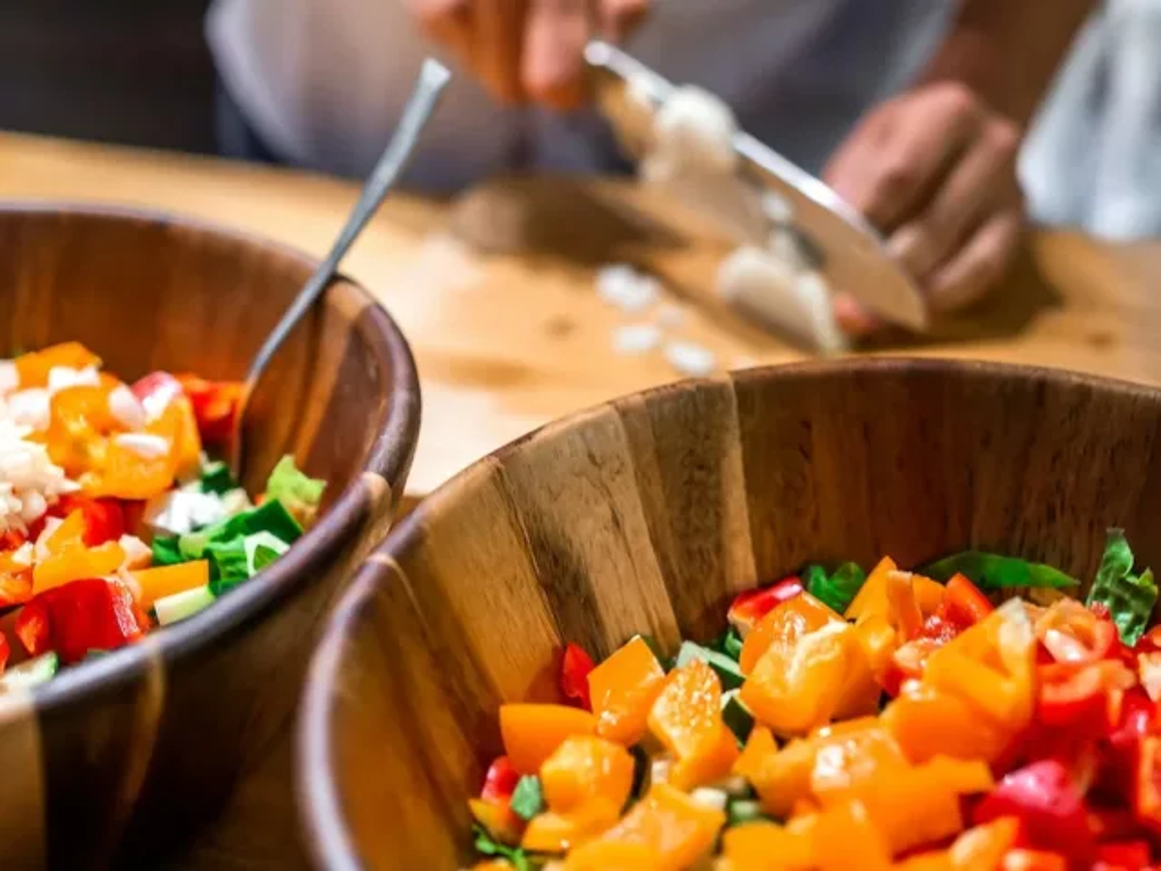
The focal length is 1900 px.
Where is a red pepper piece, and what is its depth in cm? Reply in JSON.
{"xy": [1042, 808], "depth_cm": 42.0}
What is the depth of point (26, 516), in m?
0.528
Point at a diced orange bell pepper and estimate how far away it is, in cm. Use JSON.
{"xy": [991, 668], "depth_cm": 44.0}
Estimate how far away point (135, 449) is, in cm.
56.6
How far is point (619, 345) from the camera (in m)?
0.781
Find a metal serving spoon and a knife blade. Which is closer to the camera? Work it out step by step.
Metal serving spoon: at (347, 238), depth ≈ 60.9 cm
Knife blade: at (784, 180), depth ≈ 77.2 cm
Depths: 60.9 < 77.2
Closer to the camera: metal serving spoon
